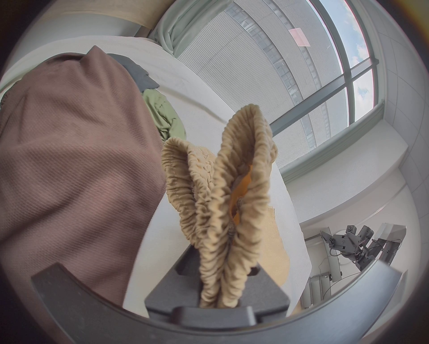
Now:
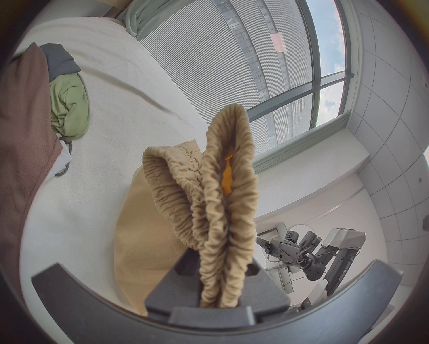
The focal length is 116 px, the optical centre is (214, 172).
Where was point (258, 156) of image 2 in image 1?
[300, 159]
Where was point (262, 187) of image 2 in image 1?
[306, 191]
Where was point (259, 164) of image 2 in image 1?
[301, 167]
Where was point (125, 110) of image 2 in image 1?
[200, 127]
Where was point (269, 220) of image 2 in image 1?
[313, 226]
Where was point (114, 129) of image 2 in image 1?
[200, 144]
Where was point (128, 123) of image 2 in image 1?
[207, 139]
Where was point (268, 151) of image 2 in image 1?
[309, 152]
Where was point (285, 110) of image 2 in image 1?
[322, 108]
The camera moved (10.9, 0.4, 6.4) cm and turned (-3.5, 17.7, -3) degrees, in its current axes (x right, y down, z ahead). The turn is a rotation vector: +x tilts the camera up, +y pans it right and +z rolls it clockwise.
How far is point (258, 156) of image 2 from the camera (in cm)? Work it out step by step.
Same point in image 1: (300, 159)
Lens distortion: too large to triangulate
Depth ≈ 184.9 cm
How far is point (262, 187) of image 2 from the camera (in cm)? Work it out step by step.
Same point in image 1: (306, 191)
Lens distortion: too large to triangulate
Depth ≈ 202.3 cm
